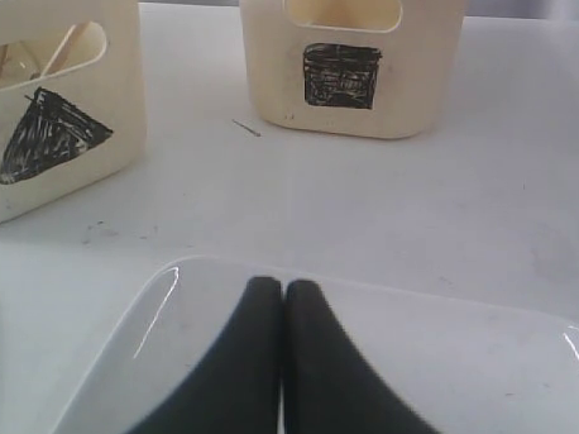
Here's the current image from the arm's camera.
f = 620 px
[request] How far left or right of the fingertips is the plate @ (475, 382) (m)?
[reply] 0.098 right
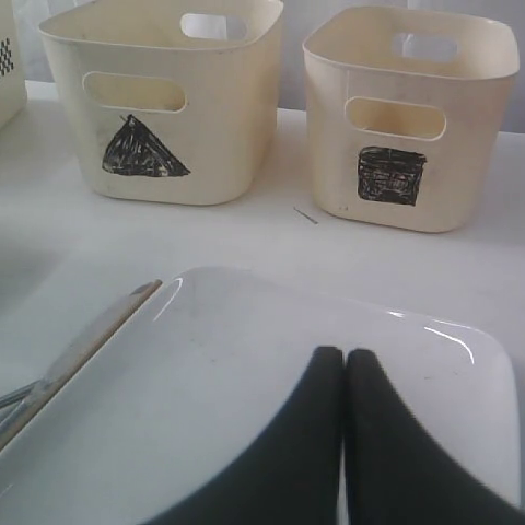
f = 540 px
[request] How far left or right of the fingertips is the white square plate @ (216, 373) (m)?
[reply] 0.084 left
